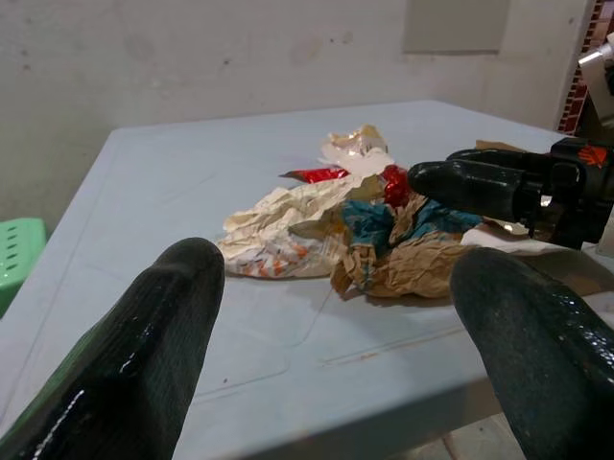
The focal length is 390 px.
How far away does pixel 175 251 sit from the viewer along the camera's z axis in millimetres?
91

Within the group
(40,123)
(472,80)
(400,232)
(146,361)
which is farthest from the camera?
(472,80)

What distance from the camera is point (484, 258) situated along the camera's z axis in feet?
0.30

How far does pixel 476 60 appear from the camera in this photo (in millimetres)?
964

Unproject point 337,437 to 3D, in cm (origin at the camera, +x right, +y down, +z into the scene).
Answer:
(1.3, 10.0, 18.5)

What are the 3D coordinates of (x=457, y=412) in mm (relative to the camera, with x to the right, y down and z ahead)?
(80, 100, 210)

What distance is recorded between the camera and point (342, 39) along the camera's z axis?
868mm

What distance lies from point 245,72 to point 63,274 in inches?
26.59

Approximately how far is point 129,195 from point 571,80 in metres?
1.22

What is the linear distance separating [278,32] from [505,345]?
89.4cm

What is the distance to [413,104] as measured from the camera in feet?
2.99

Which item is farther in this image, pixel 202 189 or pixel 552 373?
pixel 202 189

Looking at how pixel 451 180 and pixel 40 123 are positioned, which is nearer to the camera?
pixel 451 180

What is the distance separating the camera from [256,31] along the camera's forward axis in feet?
2.74

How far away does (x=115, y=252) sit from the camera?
12.81 inches

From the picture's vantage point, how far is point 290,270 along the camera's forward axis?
27.5cm

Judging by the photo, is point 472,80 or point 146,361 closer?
point 146,361

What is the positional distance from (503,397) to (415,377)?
0.423 ft

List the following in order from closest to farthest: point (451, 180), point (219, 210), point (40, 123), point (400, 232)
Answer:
1. point (451, 180)
2. point (400, 232)
3. point (219, 210)
4. point (40, 123)

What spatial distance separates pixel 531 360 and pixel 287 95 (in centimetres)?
87.9

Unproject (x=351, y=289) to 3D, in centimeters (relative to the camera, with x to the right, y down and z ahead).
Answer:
(2.8, 4.2, 26.7)

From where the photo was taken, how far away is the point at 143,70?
0.82 metres

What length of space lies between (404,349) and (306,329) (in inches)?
2.29
